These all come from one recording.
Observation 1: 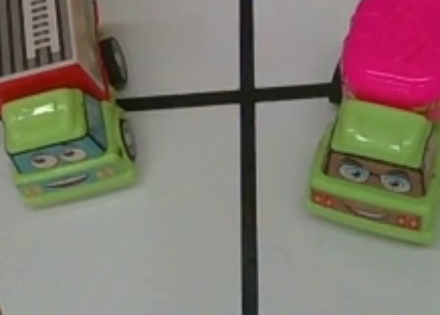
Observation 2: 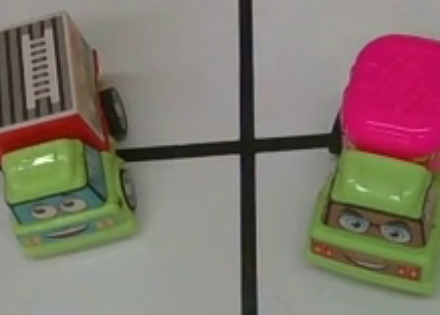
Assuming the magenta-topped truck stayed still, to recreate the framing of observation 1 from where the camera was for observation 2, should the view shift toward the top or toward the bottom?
toward the bottom
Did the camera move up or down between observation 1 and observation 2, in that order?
up
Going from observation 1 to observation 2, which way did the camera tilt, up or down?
up
